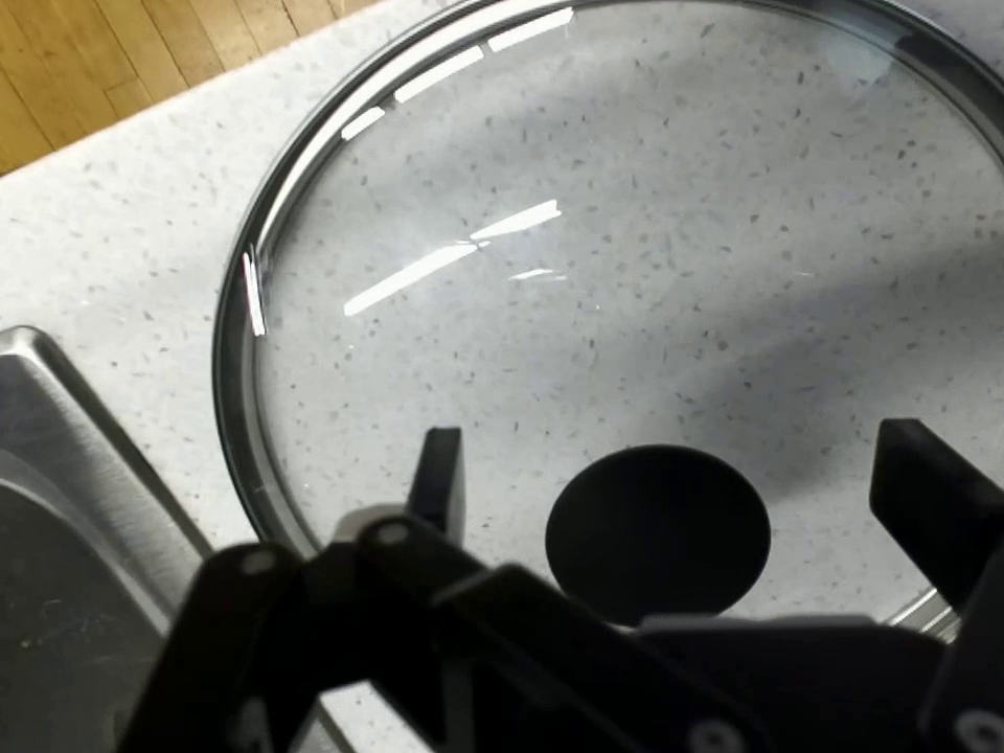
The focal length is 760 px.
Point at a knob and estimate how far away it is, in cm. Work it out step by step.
Pixel: (658, 532)
Edges: (545, 548), (768, 517)
Apparent size = √((768 − 545)² + (548 − 517)²) = 225 px
Physical size ≈ 5.7 cm
Distance = focal length × physical size / apparent size = 760 × 5.7 / 225 = 19.3 cm
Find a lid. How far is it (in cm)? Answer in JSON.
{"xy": [644, 229], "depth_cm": 22.9}
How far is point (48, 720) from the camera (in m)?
0.541
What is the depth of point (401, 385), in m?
0.258
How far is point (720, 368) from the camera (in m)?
0.248
